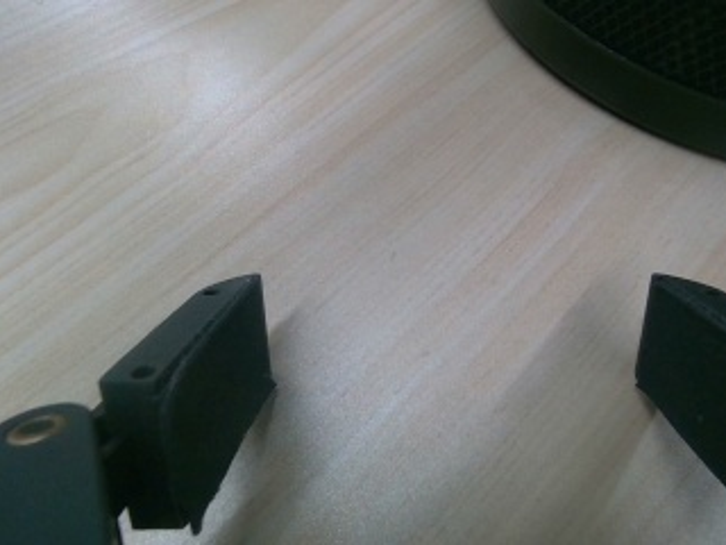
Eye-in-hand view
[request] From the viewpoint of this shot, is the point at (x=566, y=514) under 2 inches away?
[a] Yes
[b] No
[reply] b
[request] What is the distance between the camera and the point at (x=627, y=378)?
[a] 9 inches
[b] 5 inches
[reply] b
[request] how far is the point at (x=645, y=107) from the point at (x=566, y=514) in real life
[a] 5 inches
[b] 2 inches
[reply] a
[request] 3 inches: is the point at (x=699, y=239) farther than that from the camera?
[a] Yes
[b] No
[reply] a
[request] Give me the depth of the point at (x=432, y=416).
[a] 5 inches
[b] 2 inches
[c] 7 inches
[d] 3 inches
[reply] a
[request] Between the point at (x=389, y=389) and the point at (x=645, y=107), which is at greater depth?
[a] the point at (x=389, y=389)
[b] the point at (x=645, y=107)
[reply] b
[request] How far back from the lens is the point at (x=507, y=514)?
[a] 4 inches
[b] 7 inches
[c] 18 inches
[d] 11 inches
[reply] a
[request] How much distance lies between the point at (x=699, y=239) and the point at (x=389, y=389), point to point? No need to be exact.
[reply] 4 inches
